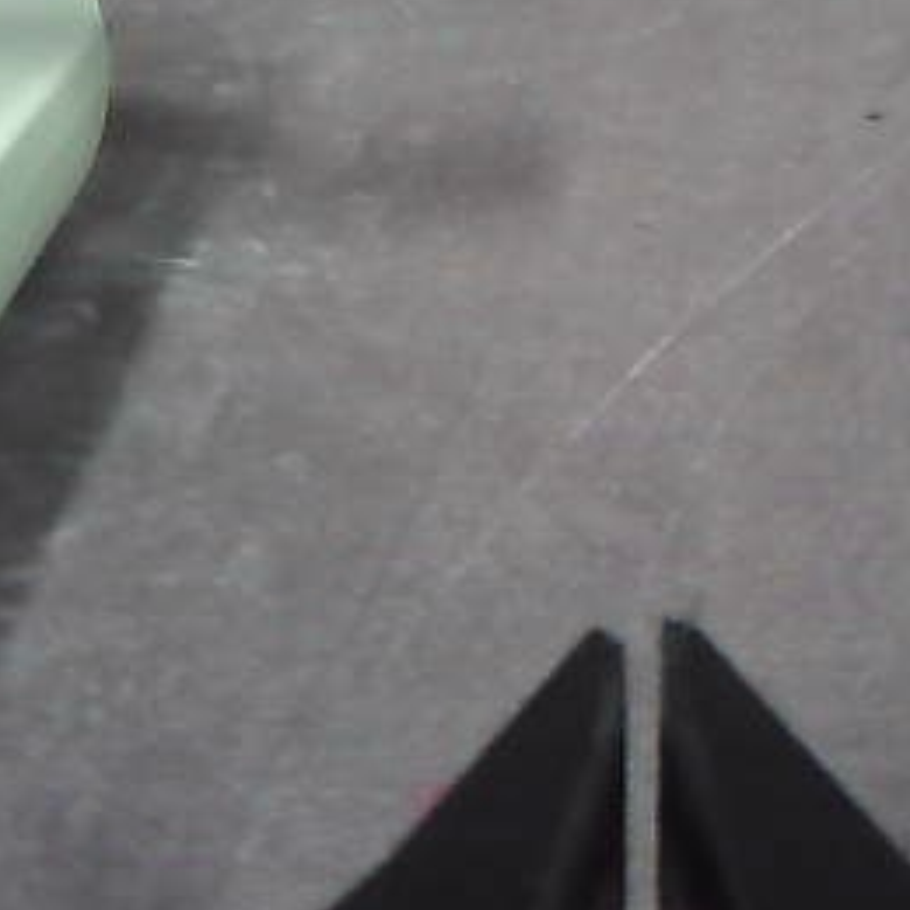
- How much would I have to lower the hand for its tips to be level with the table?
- 4.4 inches.
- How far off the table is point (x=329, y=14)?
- 0.0 inches.
